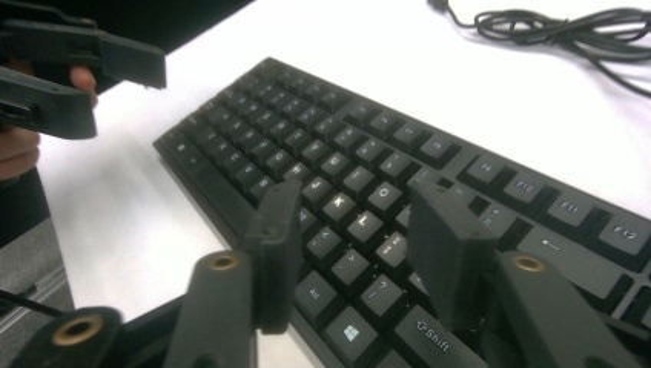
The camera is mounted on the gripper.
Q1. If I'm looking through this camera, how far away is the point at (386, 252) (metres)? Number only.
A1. 0.149

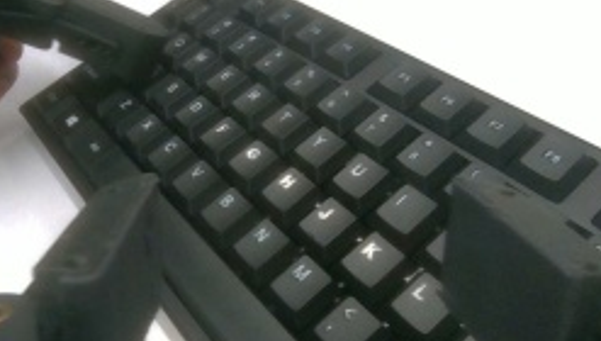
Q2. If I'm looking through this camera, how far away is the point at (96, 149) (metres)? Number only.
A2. 0.206

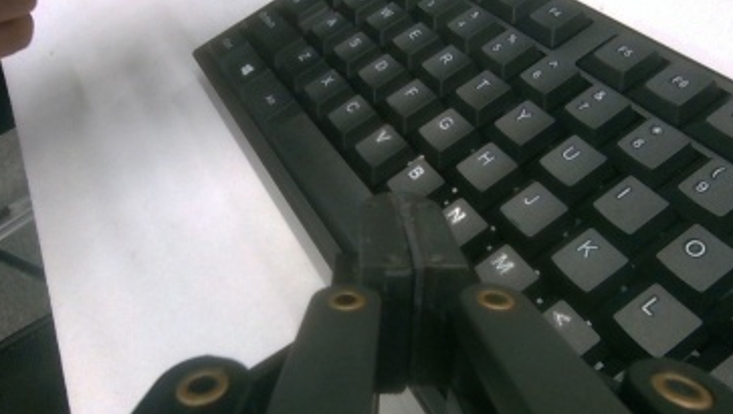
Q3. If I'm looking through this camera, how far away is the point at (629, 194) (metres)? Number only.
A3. 0.116

